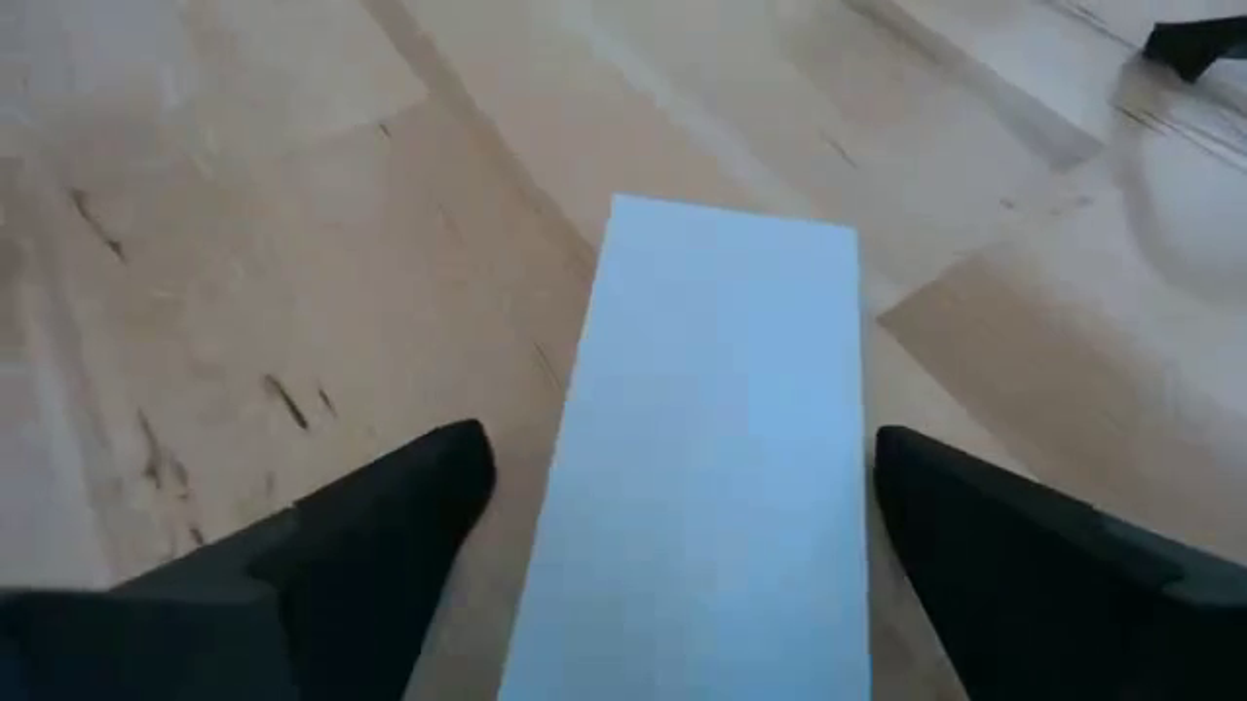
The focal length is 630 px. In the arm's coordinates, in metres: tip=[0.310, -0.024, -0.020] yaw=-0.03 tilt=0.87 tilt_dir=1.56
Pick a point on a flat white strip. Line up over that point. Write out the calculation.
Flat white strip: pixel (721, 392)
Spot straight below the gripper: (682, 455)
Error right in the picture ≈ 0.006 m
Error up in the picture ≈ 0.007 m
Picture right, in the arm's axes = (cos(yaw), sin(yaw)) = (cos(-0.03), sin(-0.03)) = (1.000, -0.030)
Picture up, in the arm's axes = (-sin(yaw), cos(yaw)) = (0.030, 1.000)
Move = error right * picture right + error up * picture up = 0.006 * (1.000, -0.030) + 0.007 * (0.030, 1.000) = (0.006, 0.007) m
New position = tip + move = (0.310, -0.024) + (0.006, 0.007) = (0.316, -0.017) m
Distance to move = sqrt(0.006^2 + 0.007^2) = 0.009 m
Already lined up (within 0.02 m)? 0.009 < 0.02, so yes
